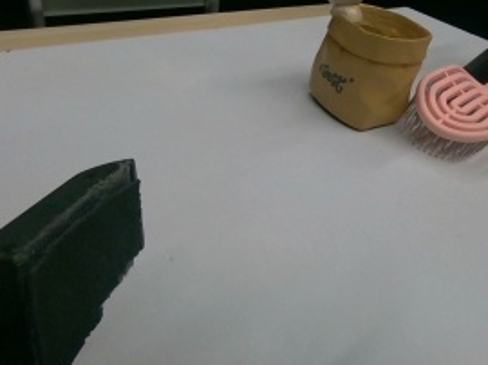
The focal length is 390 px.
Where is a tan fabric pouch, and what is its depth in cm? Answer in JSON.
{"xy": [366, 67], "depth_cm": 28.1}
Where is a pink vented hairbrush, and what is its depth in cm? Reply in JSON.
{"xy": [459, 102], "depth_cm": 31.0}
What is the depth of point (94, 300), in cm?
6.9
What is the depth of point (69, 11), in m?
1.469
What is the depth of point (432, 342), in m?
0.175
